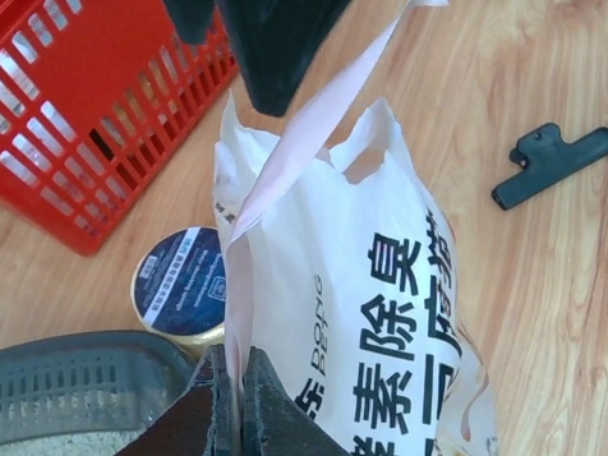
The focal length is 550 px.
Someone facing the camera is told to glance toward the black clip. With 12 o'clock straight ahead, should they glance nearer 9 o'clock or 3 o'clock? 9 o'clock
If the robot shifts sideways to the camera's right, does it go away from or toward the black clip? toward
